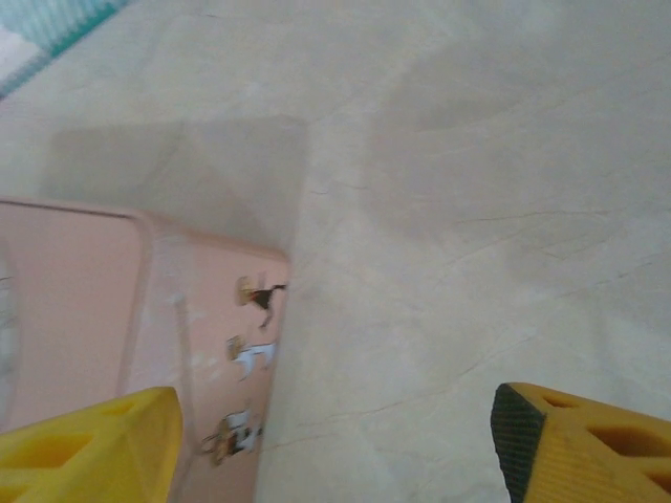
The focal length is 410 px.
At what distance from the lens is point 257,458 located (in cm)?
20.2

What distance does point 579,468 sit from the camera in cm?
6.2

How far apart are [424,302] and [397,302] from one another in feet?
0.039

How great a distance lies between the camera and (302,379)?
20.0cm

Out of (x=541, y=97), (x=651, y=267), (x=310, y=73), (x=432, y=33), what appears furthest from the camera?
(x=310, y=73)

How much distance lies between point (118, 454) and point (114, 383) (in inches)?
3.04

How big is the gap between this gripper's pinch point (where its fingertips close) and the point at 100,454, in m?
0.047

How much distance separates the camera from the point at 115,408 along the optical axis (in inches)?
3.16

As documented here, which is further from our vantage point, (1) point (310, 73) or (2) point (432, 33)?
(1) point (310, 73)

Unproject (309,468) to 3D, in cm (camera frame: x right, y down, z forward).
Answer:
(-1.0, 10.1, 19.2)

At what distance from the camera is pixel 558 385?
0.151 meters

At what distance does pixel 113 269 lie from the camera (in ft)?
0.471

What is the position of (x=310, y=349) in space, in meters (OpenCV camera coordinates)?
(-0.010, 0.047, 0.200)

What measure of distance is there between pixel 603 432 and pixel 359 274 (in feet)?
0.425

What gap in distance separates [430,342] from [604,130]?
10.6cm

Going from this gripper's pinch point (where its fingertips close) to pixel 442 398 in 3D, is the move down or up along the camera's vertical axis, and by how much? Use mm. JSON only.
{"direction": "down", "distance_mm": 25}

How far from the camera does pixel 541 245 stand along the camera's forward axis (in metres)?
0.160

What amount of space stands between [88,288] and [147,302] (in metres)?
0.031

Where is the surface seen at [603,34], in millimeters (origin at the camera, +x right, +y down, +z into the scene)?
(107, -86, 160)

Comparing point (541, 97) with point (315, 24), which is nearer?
point (541, 97)

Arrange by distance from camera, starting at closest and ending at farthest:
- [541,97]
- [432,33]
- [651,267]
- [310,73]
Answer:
[651,267] → [541,97] → [432,33] → [310,73]

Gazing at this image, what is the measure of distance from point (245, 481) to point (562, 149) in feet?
0.666

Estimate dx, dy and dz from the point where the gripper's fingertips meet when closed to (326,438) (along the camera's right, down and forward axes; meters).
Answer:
(-0.003, 0.051, 0.097)

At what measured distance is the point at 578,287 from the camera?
0.153m

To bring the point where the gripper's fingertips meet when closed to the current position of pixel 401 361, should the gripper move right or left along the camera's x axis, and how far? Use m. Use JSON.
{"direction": "right", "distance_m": 0.029}

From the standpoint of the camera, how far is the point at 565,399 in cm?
8.0

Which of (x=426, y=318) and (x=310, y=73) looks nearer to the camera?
(x=426, y=318)
